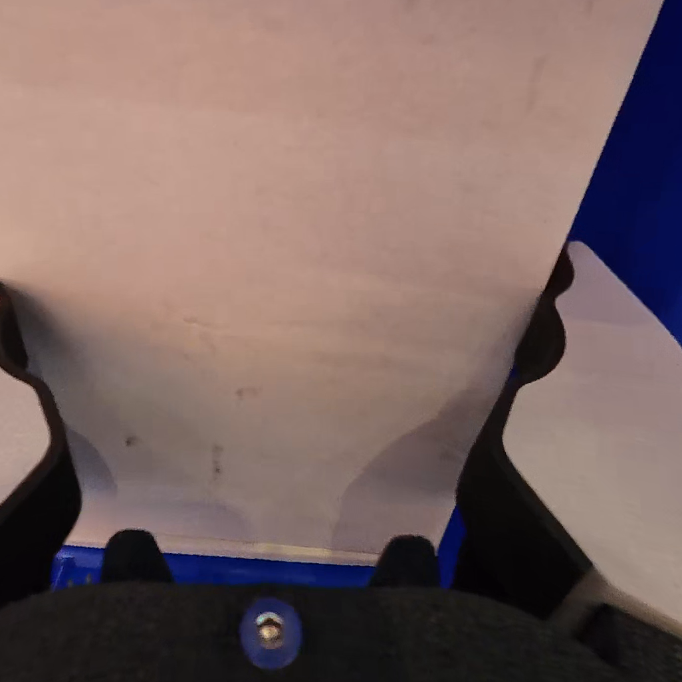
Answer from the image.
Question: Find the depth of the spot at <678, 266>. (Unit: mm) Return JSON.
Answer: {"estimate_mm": 118}

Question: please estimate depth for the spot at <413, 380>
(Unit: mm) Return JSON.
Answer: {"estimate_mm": 119}

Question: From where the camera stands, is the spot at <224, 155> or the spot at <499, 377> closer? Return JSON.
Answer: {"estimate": "spot at <224, 155>"}

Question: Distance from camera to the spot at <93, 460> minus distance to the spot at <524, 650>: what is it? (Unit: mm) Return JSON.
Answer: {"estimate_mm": 73}

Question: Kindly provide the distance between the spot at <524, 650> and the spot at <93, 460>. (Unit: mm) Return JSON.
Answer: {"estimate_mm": 106}

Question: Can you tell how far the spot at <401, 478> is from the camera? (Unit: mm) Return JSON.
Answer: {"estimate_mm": 140}

